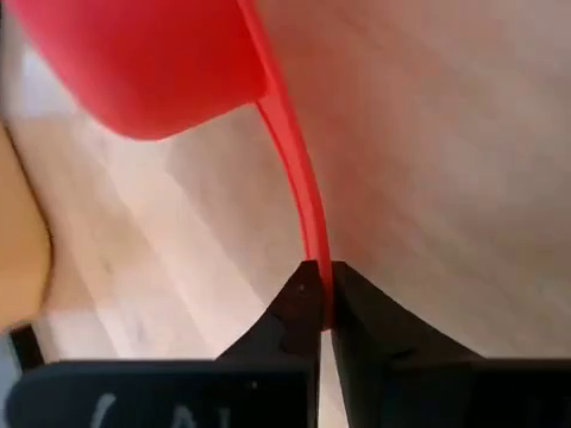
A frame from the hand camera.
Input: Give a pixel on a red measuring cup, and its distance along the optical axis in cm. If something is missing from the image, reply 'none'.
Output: column 156, row 60, 9.1 cm
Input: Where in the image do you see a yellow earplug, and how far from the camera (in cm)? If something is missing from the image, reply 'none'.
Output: none
